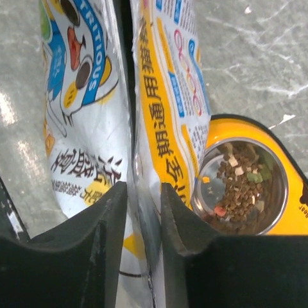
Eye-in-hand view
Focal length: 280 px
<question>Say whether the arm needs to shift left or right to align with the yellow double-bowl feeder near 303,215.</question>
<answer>Right</answer>
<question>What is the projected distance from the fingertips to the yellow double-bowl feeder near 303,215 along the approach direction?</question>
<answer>Approx. 3.9 inches</answer>
